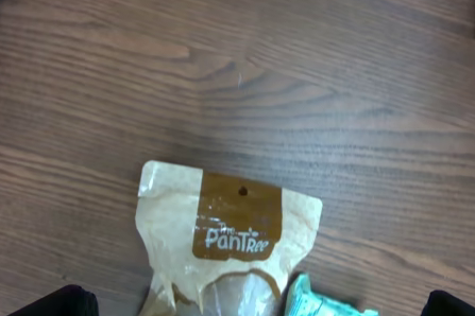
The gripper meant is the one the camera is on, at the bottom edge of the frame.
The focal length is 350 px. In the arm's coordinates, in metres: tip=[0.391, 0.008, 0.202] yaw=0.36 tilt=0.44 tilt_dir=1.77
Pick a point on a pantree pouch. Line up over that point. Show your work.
Pantree pouch: pixel (227, 227)
Going straight down, the gripper lands at: (238, 226)
Gap right in the image ≈ -0.008 m
Gap up in the image ≈ 0.000 m
Image right, in the arm's axes = (cos(yaw), sin(yaw)) = (cos(0.36), sin(0.36)) = (0.936, 0.352)
Image up, in the arm's axes = (-sin(yaw), cos(yaw)) = (-0.352, 0.936)
Move = gap right * image right + gap up * image up = -0.008 * (0.936, 0.352) + 0.000 * (-0.352, 0.936) = (-0.007, -0.003) m
New position = tip + move = (0.391, 0.008) + (-0.007, -0.003) = (0.384, 0.005) m
Distance to move = sqrt((-0.007)^2 + (-0.003)^2) = 0.008 m
Lined up to begin with (within 0.02 m)? 0.008 < 0.02, so yes
